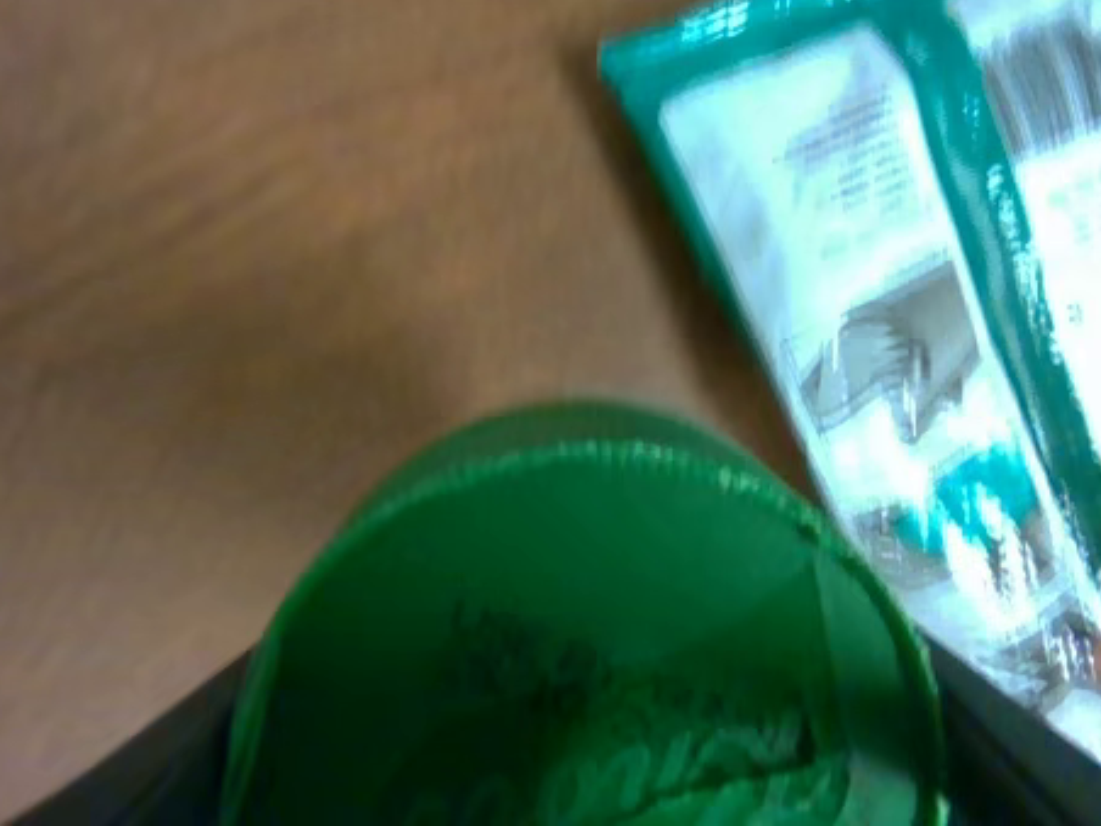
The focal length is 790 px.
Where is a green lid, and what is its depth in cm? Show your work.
Pixel: (588, 642)
Opposite edges: (278, 614), (897, 614)
Span in the image = 897 - 278 = 619 px
Actual span: about 5.9 cm
Depth = focal length * actual span / span in the image = 790 * 5.9 / 619 = 7.5 cm
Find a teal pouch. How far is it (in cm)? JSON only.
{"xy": [885, 108], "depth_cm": 19.4}
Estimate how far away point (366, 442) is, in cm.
19.9
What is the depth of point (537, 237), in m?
0.203
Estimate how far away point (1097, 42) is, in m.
0.205
